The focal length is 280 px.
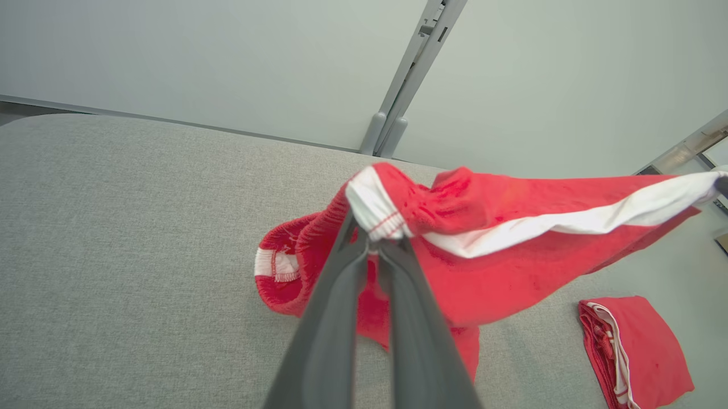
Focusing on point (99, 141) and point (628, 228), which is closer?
point (628, 228)

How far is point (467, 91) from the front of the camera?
0.767 m

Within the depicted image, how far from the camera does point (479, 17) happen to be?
61.9 cm

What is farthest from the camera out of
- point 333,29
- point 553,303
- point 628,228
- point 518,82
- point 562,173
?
point 562,173

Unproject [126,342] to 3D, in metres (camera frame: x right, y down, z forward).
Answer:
(-0.202, 0.126, 0.224)

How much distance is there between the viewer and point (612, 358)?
1.212 ft

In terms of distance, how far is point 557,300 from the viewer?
16.50 inches

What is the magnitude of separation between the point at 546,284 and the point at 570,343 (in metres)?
0.323

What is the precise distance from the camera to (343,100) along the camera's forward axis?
0.751 meters

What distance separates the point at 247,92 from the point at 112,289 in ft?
1.907

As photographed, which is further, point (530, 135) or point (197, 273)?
point (530, 135)

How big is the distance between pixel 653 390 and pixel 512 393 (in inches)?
9.41

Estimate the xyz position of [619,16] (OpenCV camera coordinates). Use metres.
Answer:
(0.609, -0.426, 0.632)

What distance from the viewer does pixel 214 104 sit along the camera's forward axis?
71.9 centimetres

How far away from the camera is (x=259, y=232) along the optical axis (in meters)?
0.321

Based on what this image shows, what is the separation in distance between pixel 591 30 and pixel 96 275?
1019 millimetres

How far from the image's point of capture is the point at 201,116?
2.438ft

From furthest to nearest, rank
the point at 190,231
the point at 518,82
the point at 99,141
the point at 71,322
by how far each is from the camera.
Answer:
the point at 518,82
the point at 99,141
the point at 190,231
the point at 71,322

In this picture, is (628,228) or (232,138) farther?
(232,138)

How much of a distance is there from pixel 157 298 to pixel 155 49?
605 millimetres

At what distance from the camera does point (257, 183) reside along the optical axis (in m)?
0.363

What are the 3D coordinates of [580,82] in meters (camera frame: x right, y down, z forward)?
(0.609, -0.317, 0.769)

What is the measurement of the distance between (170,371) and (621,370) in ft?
1.759
